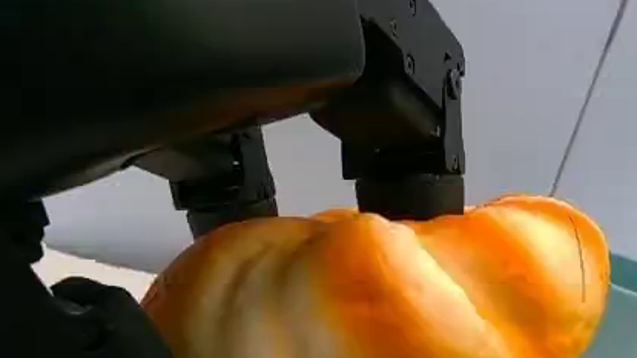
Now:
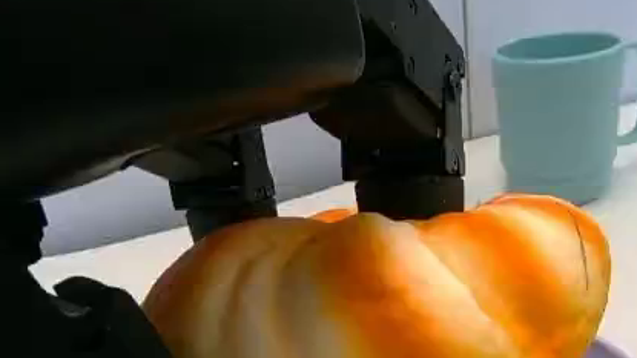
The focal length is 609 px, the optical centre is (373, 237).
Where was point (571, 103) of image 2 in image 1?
[625, 331]
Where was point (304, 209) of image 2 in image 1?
hidden
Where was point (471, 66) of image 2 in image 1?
hidden
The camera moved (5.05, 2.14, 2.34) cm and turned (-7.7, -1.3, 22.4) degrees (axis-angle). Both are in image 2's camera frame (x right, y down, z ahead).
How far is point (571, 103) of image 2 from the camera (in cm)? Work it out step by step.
In image 1: (625, 331)
Lens distortion: small
Corrected for the turn = (625, 331) rotated by (7.7, 1.3, -22.4) degrees = (642, 145)
Shift in x = 642 - 571 = 71 px
Pixels from centre = 642 - 373 = 269 px
Depth = (focal length * move right - pixels from centre * move ahead) / shift = (609 * 5.05 - 269 * 2.34) / 71 = (3075.45 - 629.46) / 71 = 2445.99 / 71 = 34.5 cm
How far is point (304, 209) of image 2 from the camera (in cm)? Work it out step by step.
In image 1: hidden, so can't triangulate
Depth ~ 42.6 cm
